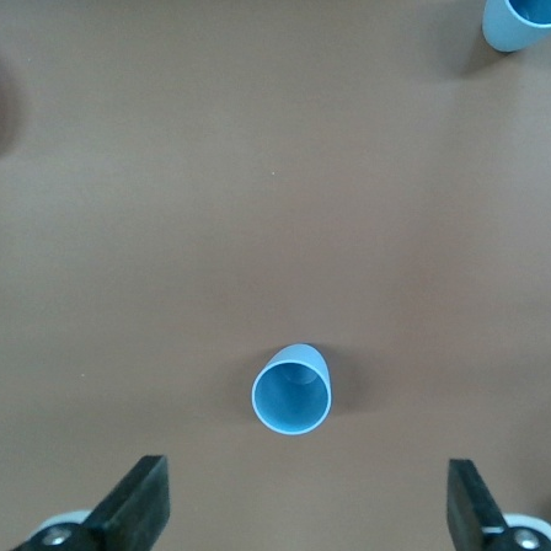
The side-to-side move that centers the gripper on the dull slate-blue cup at x=292, y=389 is 0.045 metres left.
The camera sees the dull slate-blue cup at x=292, y=389 at a depth of 0.553 metres.
